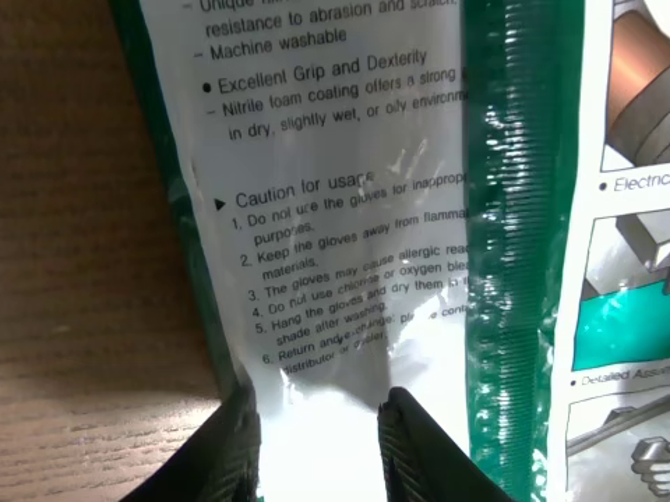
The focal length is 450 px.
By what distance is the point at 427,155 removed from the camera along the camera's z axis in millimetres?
81

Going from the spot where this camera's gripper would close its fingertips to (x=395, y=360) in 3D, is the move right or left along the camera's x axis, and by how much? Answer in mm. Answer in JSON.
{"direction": "right", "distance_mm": 18}

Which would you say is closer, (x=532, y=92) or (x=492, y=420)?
(x=532, y=92)

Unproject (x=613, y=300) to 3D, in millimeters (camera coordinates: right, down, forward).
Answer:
(59, 11, 98)

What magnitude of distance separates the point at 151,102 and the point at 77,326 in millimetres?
45

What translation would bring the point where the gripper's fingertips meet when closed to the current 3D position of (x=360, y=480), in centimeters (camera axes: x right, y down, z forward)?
(1.1, 2.0, 1.2)

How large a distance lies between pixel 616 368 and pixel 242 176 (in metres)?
0.093

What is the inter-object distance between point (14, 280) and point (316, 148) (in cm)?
6.0

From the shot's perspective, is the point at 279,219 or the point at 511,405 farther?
the point at 511,405

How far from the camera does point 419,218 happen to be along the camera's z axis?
8.5 centimetres

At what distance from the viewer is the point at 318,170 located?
3.09 inches

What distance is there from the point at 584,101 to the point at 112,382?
0.104 meters

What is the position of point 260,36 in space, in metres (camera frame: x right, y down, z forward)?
(-0.012, -0.034, 0.071)

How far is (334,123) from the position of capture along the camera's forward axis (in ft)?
0.252

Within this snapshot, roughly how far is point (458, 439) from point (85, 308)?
0.084 metres

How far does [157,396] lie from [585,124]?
99 mm

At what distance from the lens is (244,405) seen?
8.6 cm

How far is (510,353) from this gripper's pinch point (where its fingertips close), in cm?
4.4

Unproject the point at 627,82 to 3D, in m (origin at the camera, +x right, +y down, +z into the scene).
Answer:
(0.050, -0.029, 0.080)

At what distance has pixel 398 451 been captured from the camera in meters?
0.075

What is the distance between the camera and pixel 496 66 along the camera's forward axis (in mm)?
75

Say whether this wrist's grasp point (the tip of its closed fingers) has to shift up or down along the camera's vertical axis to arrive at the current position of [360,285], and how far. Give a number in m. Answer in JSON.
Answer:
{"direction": "up", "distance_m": 0.027}

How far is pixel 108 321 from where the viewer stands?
8.7 centimetres

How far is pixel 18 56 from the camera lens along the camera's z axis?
7.0 cm
